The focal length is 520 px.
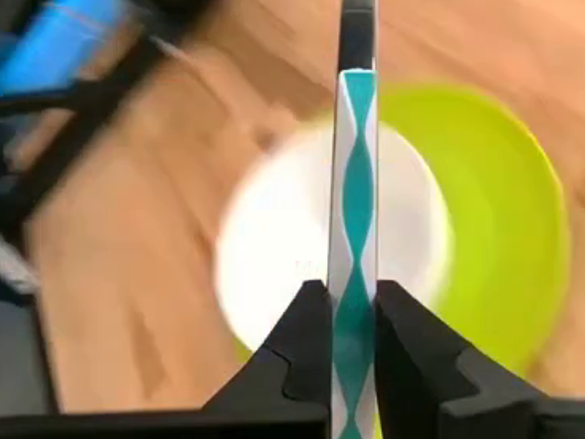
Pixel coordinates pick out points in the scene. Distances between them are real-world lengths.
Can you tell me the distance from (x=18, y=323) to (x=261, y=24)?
2.281 meters

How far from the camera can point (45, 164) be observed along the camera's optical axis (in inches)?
27.60

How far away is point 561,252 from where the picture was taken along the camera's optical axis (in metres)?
0.284

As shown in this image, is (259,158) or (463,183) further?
(259,158)

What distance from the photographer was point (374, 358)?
0.081 meters

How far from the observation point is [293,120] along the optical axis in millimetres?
465

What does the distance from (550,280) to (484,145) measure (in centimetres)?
10.1

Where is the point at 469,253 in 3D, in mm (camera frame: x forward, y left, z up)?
(318, -111, -21)

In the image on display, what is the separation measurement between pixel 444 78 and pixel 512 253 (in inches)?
5.93

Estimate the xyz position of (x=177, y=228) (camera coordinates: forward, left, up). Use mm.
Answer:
(506, 112, -8)

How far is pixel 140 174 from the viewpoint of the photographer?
58.0 centimetres

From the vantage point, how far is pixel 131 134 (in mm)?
621

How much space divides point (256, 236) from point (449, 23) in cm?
22.5

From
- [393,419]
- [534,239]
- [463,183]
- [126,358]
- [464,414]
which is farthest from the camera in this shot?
[126,358]

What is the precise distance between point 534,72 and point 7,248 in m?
0.618

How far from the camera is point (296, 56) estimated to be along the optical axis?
0.494m

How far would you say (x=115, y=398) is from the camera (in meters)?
0.469

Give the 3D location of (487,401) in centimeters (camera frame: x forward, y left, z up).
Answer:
(5.9, -2.3, -2.1)

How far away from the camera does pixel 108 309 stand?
20.63 inches

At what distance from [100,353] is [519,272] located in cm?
39.4

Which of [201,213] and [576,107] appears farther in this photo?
[201,213]

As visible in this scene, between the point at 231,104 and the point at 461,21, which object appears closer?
the point at 461,21

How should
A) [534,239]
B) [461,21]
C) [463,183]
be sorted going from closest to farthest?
1. [534,239]
2. [463,183]
3. [461,21]
